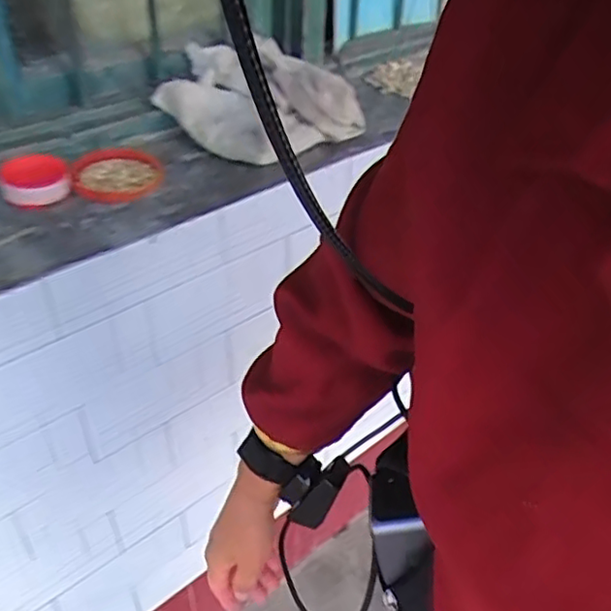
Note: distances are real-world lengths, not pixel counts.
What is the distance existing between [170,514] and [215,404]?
0.194 metres

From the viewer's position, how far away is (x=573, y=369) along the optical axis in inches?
8.22

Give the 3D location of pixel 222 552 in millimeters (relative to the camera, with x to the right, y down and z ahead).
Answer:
(-75, 225, 573)

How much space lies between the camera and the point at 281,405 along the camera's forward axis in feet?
1.630

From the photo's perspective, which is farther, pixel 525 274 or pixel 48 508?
pixel 48 508

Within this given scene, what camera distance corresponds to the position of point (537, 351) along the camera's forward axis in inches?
8.54

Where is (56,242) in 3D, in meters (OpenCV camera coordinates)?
(-0.241, -0.061, 0.610)

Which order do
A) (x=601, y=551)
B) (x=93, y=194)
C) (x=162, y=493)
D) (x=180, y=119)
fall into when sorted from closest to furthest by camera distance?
(x=601, y=551)
(x=93, y=194)
(x=180, y=119)
(x=162, y=493)

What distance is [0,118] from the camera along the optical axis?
0.688 metres

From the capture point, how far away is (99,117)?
74.9cm

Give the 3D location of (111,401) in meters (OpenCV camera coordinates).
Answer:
(-0.223, 0.110, 0.723)

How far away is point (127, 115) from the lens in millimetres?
764

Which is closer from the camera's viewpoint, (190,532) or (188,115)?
(188,115)

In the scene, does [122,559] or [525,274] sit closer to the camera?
[525,274]

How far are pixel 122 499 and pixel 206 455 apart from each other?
129 mm

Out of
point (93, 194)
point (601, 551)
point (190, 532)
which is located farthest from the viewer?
point (190, 532)

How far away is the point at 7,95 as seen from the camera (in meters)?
0.691

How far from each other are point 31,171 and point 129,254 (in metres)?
0.145

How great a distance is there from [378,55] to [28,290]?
2.366 feet

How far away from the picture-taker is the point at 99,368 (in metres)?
0.683

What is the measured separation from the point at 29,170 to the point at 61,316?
0.167 m

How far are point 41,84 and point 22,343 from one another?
308mm

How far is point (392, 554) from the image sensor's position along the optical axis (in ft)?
1.326
